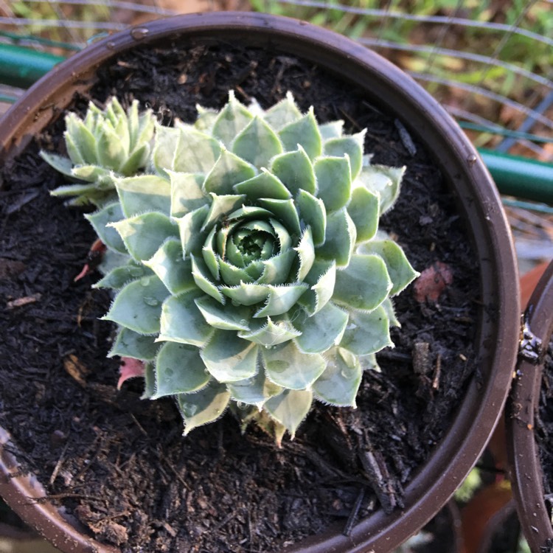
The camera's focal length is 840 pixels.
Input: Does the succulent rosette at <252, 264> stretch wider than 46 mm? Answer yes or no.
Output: Yes
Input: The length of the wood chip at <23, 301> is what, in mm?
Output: 11 mm
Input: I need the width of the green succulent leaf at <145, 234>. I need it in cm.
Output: 1.5 cm
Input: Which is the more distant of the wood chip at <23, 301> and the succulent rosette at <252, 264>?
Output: The wood chip
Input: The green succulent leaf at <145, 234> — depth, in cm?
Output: 22.0 cm
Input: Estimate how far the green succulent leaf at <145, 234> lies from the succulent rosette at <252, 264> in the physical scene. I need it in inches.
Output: 1.2 in
